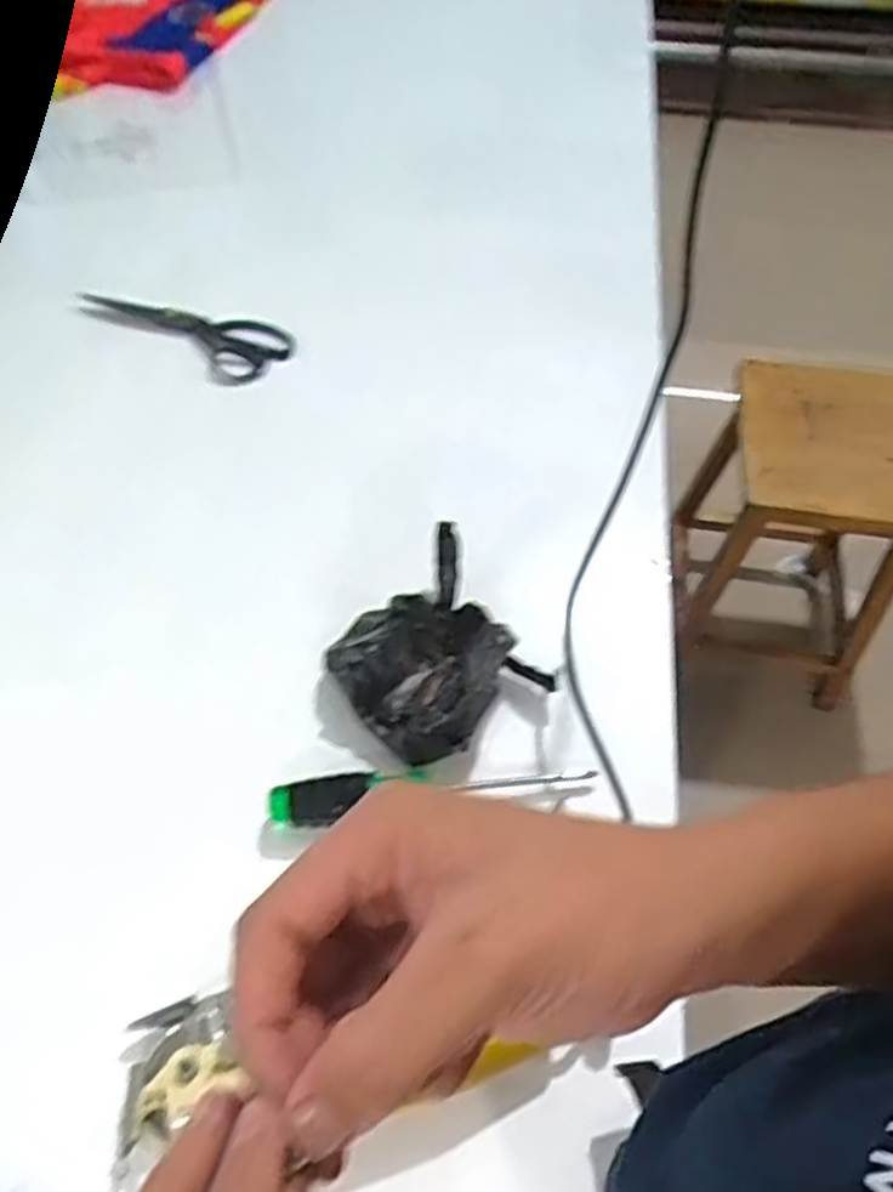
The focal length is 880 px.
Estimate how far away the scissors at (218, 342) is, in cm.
87.9
